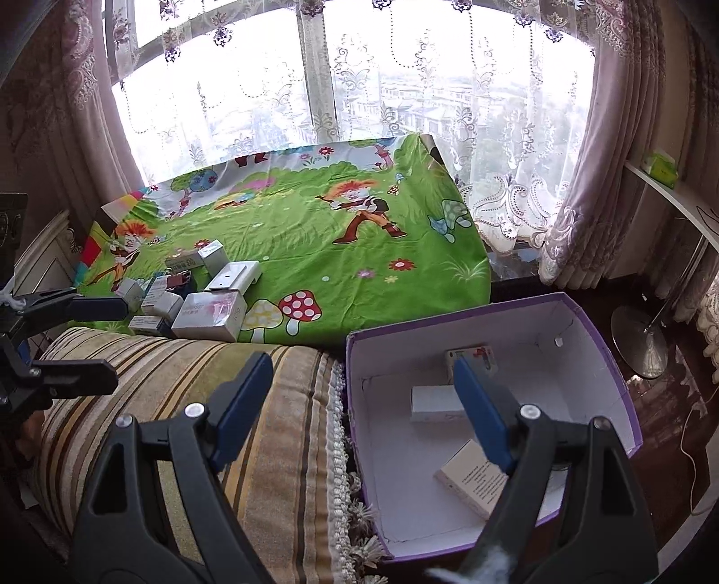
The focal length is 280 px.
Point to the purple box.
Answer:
[598, 344]

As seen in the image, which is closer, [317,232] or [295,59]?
[317,232]

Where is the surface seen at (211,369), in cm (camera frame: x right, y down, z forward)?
(-13.1, 7.7, 20.3)

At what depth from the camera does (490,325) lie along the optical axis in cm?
32.5

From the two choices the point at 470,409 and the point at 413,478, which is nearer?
the point at 470,409

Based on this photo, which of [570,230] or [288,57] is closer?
[288,57]

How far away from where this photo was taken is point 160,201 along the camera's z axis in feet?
2.17

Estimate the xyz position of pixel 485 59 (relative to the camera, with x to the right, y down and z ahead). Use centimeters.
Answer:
(37.1, -66.9, 57.7)

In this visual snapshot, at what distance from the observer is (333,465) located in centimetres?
16.1

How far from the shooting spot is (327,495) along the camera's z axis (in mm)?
133

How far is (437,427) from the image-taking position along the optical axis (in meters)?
0.28

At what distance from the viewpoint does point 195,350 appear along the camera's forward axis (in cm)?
23.3

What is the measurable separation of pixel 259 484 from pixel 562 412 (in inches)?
15.42

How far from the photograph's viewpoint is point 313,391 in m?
0.22

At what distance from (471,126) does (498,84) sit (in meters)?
0.19

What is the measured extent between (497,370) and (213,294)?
38.9 centimetres

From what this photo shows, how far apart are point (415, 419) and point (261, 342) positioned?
0.20m

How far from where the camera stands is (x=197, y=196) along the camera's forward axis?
27.19 inches
